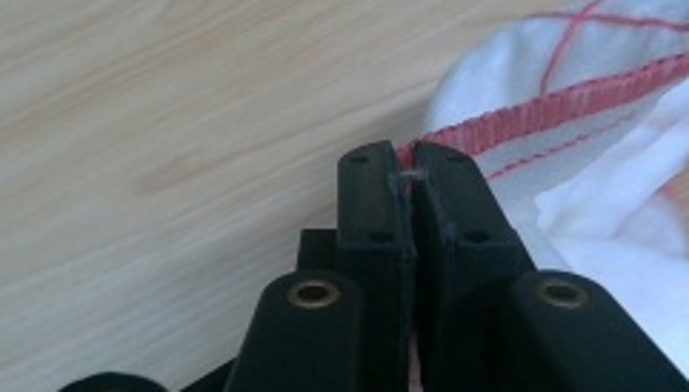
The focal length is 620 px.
[INFO] greater camera distance (pixel (x=150, y=61), pixel (x=270, y=233)): pixel (x=150, y=61)
[INFO] greater camera distance (pixel (x=210, y=367), pixel (x=321, y=52)): pixel (x=321, y=52)
[INFO] depth reading for pixel (x=135, y=141): 18.8 cm
[INFO] range pixel (x=150, y=61) to pixel (x=35, y=55): 3.9 cm
[INFO] range pixel (x=321, y=52) to pixel (x=361, y=7): 2.4 cm
